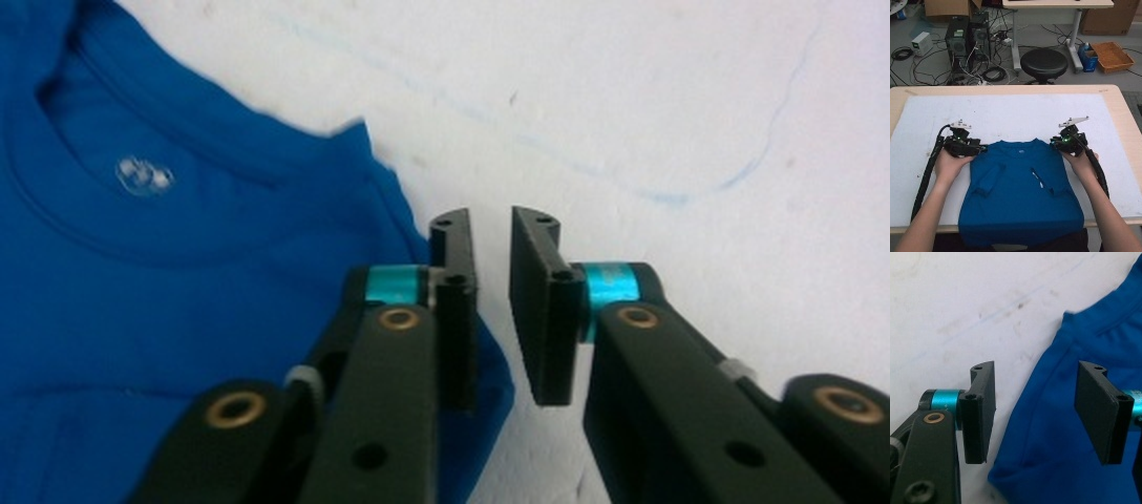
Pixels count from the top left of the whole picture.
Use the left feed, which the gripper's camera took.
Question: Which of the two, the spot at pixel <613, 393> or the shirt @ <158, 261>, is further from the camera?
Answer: The shirt @ <158, 261>

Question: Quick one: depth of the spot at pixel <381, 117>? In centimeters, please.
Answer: 15.0 cm

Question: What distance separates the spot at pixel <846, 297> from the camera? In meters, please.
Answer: 0.119 m

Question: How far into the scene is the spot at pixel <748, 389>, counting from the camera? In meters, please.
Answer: 0.060 m

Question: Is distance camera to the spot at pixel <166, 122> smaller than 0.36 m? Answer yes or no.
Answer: Yes

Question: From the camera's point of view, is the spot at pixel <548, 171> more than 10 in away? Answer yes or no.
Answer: No

